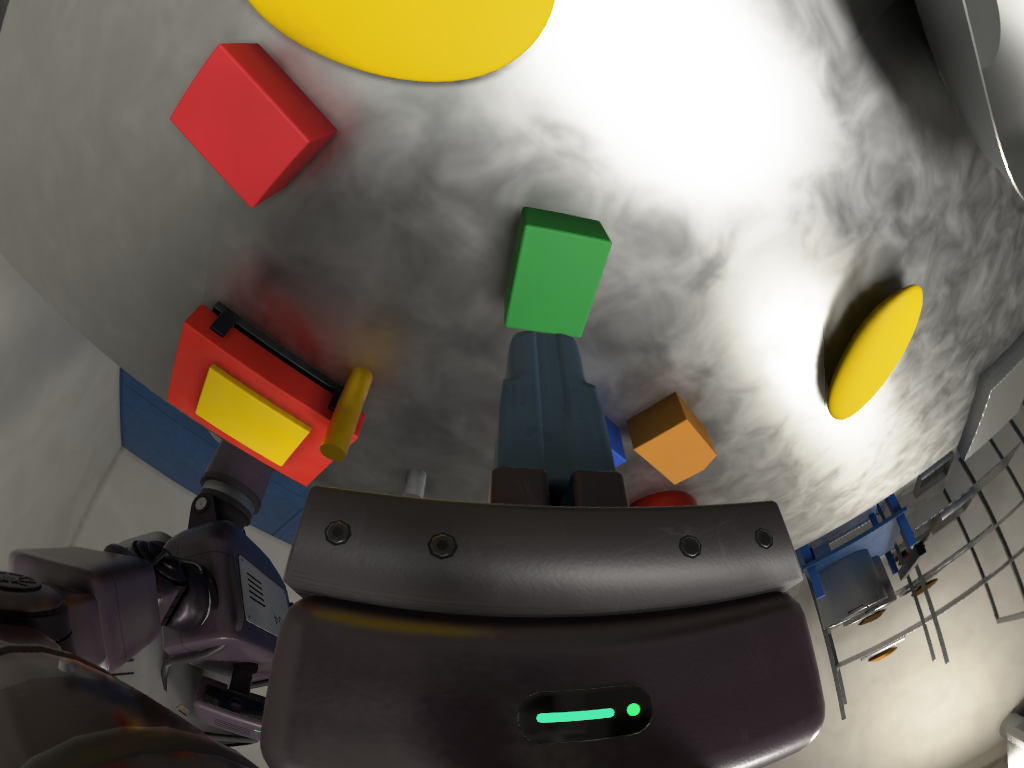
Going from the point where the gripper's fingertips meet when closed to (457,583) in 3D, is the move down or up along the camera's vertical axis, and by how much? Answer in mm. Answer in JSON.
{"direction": "down", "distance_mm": 32}

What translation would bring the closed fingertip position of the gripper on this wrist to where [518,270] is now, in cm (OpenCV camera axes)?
(-0.4, -6.8, 10.8)

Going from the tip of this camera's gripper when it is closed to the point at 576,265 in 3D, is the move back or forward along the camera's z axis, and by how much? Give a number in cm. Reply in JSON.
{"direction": "forward", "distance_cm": 10.5}

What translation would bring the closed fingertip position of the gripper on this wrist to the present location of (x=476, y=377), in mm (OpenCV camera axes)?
(-40, -4, 222)

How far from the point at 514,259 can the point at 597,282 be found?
56 mm

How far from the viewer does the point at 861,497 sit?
0.580 meters

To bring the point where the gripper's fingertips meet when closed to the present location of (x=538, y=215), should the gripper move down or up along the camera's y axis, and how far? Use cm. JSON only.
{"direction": "up", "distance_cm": 10.5}

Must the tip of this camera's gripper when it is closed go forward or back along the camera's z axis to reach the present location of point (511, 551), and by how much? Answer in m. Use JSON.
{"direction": "back", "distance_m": 0.071}

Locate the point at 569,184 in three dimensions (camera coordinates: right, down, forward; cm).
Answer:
(3.8, -13.1, 23.8)

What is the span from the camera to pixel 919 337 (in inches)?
12.10

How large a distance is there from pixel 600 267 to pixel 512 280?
5.6 cm

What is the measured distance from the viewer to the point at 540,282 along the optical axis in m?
0.245

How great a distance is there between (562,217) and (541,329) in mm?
77

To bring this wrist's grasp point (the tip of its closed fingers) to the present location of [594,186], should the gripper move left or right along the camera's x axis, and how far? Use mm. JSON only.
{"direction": "right", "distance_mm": 47}

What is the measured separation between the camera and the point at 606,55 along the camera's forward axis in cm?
17.7

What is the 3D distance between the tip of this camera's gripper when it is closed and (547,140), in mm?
175

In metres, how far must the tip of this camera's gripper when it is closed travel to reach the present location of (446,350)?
0.212

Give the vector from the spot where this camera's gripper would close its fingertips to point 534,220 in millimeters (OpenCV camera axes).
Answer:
(6, -97, 96)

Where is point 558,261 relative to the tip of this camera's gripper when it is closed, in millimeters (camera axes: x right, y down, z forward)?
(20, -73, 104)

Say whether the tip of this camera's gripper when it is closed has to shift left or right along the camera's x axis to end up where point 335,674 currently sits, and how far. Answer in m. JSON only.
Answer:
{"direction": "left", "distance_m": 0.033}
